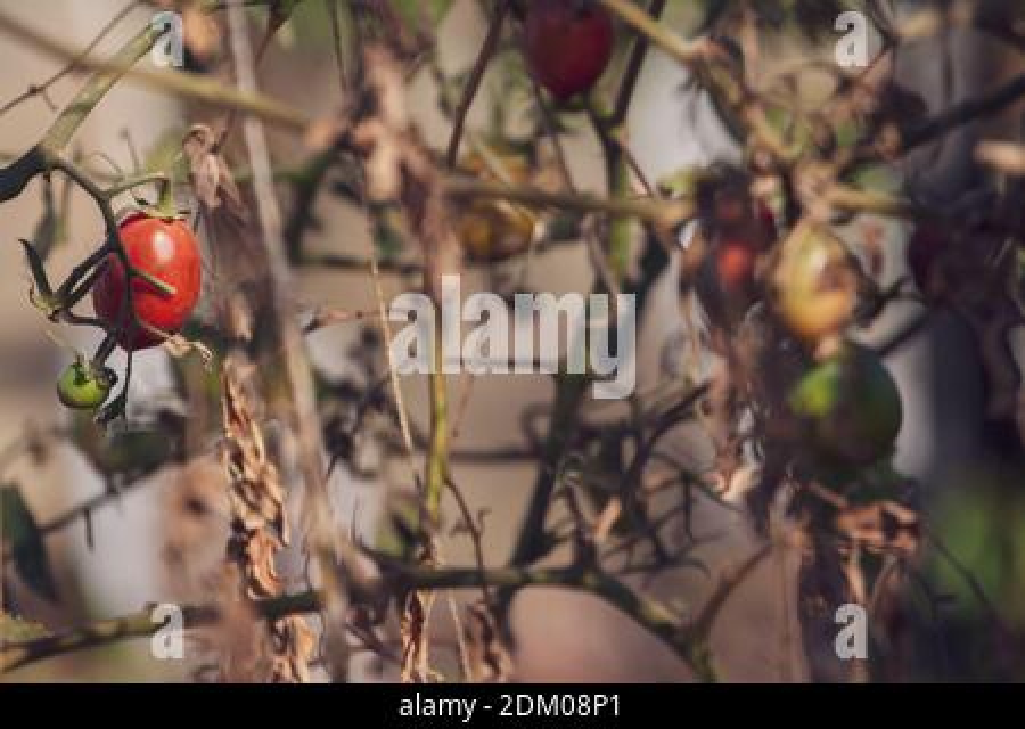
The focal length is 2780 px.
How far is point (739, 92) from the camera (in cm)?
81.8
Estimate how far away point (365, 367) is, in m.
1.010
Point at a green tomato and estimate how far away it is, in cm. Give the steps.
Location: (850, 406)
Endpoints: (832, 356), (868, 463)
Apparent span = sqrt((868 - 832)^2 + (463 - 356)^2) = 113 px
Physical span: about 3.3 cm
Depth = focal length * physical span / apparent span = 2780 * 3.3 / 113 = 81.2 cm
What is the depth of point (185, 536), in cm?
86.2
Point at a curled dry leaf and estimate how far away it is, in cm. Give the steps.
Location: (258, 522)
Endpoints: (228, 358), (290, 680)
Apparent span = sqrt((290 - 228)^2 + (680 - 358)^2) = 328 px
Physical span: about 9.7 cm
Depth = focal length * physical span / apparent span = 2780 * 9.7 / 328 = 82.2 cm
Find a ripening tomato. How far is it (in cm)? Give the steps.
Location: (146, 297)
Endpoints: (128, 347), (171, 219)
Apparent span = sqrt((171 - 128)^2 + (347 - 219)^2) = 135 px
Physical span: about 3.9 cm
Depth = focal length * physical span / apparent span = 2780 * 3.9 / 135 = 80.3 cm
